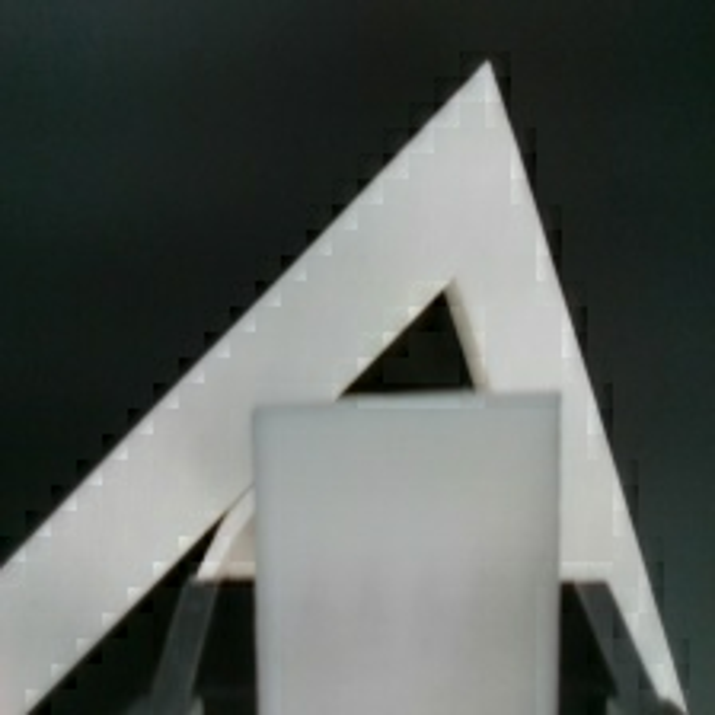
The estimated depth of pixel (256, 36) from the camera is 6 inches.
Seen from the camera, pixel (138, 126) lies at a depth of 6 inches.
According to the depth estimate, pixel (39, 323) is 6 inches from the camera.
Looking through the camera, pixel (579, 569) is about 5 inches away.
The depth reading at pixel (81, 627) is 5 inches.
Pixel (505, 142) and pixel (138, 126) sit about 4 inches from each other.
